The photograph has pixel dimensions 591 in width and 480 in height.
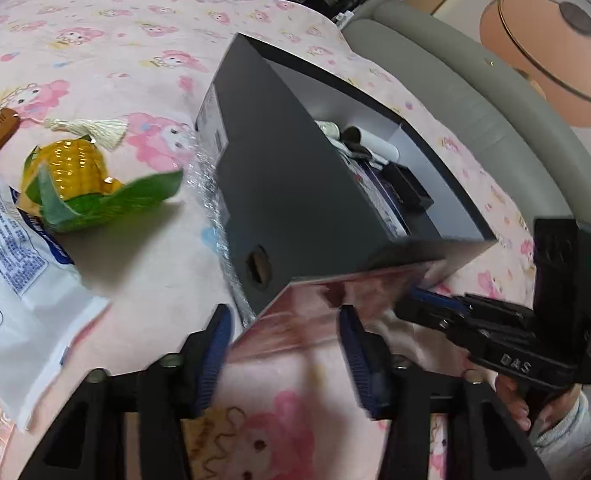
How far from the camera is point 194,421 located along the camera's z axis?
0.099 m

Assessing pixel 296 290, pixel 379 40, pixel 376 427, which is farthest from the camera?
pixel 379 40

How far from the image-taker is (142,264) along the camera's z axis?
5.19 inches

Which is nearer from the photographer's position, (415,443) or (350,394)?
(415,443)

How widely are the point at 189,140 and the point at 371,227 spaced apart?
188mm

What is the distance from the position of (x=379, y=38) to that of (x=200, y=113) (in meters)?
1.207

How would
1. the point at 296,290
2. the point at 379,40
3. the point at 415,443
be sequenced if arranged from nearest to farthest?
the point at 415,443 < the point at 296,290 < the point at 379,40

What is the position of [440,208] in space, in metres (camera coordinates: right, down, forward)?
(0.207, -0.045, 0.334)

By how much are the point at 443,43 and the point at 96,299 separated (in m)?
1.325

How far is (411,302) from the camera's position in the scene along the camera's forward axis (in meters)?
0.167

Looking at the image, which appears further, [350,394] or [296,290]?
[350,394]

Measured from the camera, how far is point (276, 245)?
13.0 centimetres

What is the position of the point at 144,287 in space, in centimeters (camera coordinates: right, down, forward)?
(-8.2, 2.6, 12.6)

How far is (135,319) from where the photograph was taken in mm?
113

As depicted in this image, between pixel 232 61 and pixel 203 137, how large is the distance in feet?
0.244

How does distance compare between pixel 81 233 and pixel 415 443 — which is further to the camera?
pixel 81 233

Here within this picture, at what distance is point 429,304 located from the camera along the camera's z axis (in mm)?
160

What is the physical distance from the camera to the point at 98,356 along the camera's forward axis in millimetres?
91

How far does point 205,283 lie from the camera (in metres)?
0.150

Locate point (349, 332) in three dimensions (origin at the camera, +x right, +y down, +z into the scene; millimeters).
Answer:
(21, 36, 96)

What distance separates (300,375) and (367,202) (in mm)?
116

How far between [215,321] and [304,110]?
0.101 metres

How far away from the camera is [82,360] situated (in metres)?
0.085
